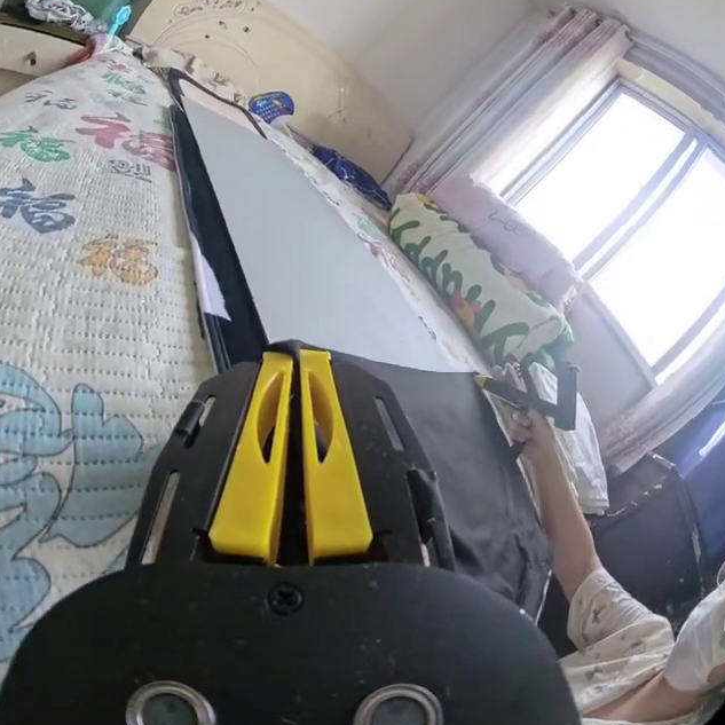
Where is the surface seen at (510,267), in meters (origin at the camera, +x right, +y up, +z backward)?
(0.710, 0.430, -1.424)

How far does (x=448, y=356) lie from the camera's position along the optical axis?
0.854 m

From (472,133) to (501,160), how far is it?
314 millimetres

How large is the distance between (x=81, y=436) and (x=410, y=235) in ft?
5.534

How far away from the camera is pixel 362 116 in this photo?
218.6 cm

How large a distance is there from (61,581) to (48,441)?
0.267 ft

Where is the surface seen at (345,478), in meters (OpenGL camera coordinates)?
(-0.004, -0.028, -0.076)

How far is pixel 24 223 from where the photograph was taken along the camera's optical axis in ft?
0.548

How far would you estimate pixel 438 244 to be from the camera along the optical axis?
4.986 ft

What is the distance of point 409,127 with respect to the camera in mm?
2446

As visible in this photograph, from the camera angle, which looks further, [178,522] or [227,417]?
[227,417]

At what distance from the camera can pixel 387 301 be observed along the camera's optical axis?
70.2cm

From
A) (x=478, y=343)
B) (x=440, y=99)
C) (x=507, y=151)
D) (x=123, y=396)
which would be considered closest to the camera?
(x=123, y=396)

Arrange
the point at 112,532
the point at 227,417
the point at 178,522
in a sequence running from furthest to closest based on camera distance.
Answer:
1. the point at 112,532
2. the point at 227,417
3. the point at 178,522

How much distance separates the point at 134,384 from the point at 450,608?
230 millimetres

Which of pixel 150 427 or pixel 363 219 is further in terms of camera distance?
pixel 363 219

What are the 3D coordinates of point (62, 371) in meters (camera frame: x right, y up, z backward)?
(-0.194, -0.009, -0.150)

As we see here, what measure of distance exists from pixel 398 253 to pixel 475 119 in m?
1.667

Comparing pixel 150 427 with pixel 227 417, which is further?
pixel 150 427

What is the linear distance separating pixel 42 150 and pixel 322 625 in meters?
0.554

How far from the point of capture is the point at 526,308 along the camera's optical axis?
1268 mm

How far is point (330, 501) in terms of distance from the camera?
7.0 centimetres

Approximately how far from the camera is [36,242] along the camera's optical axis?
0.561 feet
